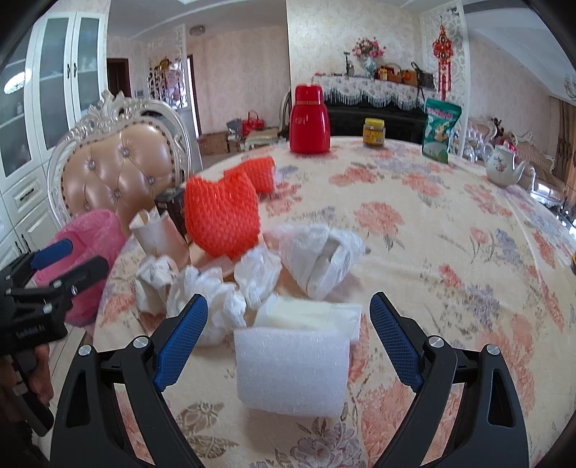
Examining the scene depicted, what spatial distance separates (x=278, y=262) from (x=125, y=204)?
0.609 meters

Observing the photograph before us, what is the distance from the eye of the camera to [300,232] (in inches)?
8.98

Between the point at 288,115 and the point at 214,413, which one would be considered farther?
the point at 288,115

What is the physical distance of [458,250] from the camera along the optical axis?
0.277 meters

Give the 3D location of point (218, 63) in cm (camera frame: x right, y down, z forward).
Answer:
(-129.1, -317.6, 295.3)

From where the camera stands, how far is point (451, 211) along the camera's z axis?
0.372 m

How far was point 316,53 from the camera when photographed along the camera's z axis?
77.29 inches

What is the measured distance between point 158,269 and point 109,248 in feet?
0.622

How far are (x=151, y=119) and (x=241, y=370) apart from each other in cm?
73.8

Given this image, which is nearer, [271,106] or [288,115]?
[288,115]

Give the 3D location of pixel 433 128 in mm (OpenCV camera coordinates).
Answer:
(537, -407, 622)

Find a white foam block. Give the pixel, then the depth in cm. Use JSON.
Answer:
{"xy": [290, 371], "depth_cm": 10.9}

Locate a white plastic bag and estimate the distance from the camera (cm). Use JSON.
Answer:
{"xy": [320, 256], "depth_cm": 21.4}

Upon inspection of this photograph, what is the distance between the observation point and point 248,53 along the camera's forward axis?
284.9 cm

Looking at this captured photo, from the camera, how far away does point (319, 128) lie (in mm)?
632

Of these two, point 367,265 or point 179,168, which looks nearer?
point 367,265

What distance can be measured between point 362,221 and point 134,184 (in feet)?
2.085

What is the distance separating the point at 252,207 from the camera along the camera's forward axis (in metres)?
0.263

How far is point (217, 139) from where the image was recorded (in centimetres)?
364.2
